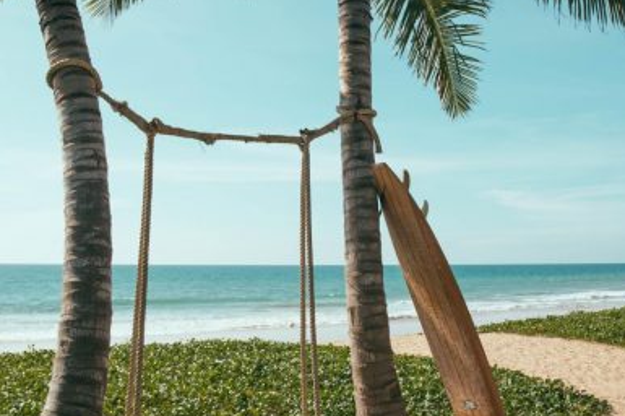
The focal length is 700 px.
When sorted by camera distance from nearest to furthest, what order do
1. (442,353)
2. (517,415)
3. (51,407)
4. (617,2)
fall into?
(51,407), (442,353), (617,2), (517,415)

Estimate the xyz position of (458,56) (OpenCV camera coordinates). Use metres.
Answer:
(1.72, -1.78, 8.03)

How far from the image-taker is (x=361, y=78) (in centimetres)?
457

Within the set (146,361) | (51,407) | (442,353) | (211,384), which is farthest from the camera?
(146,361)

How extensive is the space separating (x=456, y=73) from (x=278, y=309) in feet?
90.9

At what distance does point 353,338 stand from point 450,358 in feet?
2.15

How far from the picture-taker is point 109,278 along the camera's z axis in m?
3.38

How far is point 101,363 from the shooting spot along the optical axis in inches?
133

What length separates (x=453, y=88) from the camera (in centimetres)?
839

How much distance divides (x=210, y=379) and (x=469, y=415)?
4.80 meters

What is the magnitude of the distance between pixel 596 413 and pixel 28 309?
1336 inches

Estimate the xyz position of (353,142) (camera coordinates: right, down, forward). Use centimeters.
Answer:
(26, -43, 449)

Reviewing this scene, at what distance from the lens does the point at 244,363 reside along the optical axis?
381 inches

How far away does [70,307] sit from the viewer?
11.0 ft

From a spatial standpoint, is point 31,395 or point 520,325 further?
point 520,325

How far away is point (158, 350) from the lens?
1139 cm

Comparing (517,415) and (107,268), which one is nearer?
(107,268)

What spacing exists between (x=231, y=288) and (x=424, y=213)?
160ft

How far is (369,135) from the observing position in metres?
4.52

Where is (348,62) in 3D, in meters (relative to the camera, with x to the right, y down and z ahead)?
(0.24, -0.97, 4.62)

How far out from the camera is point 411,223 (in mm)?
4569

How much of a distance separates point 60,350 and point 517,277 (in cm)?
7589

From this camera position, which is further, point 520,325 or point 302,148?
point 520,325
